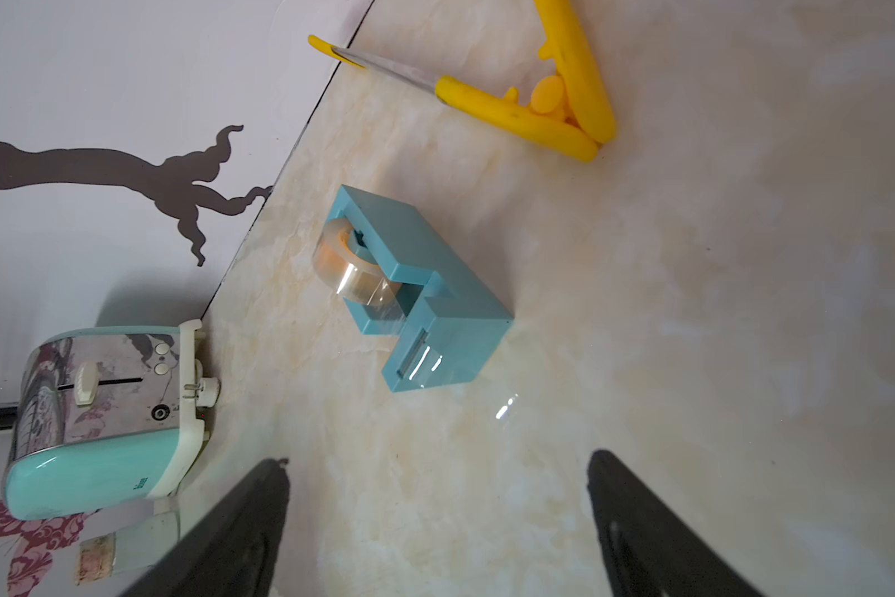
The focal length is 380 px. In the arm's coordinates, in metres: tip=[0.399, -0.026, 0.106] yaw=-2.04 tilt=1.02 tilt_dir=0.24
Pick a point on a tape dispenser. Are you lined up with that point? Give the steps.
Tape dispenser: at (384, 261)
Spot straight below the gripper: (603, 436)
Error right in the picture ≈ -0.077 m
Error up in the picture ≈ 0.074 m
Picture right, in the arm's axes = (cos(yaw), sin(yaw)) = (cos(-2.04), sin(-2.04)) = (-0.452, -0.892)
Picture up, in the arm's axes = (-sin(yaw), cos(yaw)) = (0.892, -0.452)
Move = error right × picture right + error up × picture up = -0.077 × (-0.452, -0.892) + 0.074 × (0.892, -0.452) = (0.101, 0.035) m
Target = tip + move = (0.399, -0.026) + (0.101, 0.035) = (0.500, 0.009) m
Length of the move = √(0.101² + 0.035²) = 0.107 m
Lined up (within 0.02 m)? 0.107 ≥ 0.02, so no
